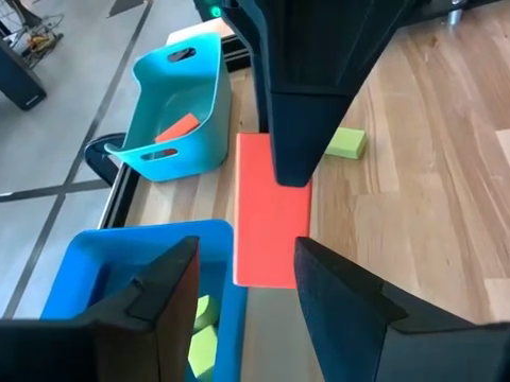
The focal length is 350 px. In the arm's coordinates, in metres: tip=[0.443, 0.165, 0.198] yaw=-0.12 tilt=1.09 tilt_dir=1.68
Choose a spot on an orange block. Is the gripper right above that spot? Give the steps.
Orange block: at (272, 205)
Where the gripper would land: (347, 380)
Offset right in the picture ~ 0.005 m, after correcting for the viewing angle (in raw pixels, the point is left of the landing spot)
Offset up in the picture ~ 0.027 m
Picture right, in the arm's axes = (cos(yaw), sin(yaw)) = (cos(-0.12), sin(-0.12)) = (0.993, -0.120)
Picture up, in the arm's axes = (-sin(yaw), cos(yaw)) = (0.120, 0.993)
Move = offset right * picture right + offset up * picture up = 0.005 * (0.993, -0.120) + 0.027 * (0.120, 0.993) = (0.008, 0.026) m
New position = tip + move = (0.443, 0.165) + (0.008, 0.026) = (0.451, 0.191) m
Length of the move = sqrt(0.008**2 + 0.026**2) = 0.027 m
Lined up (within 0.02 m)? 0.027 >= 0.02, so no
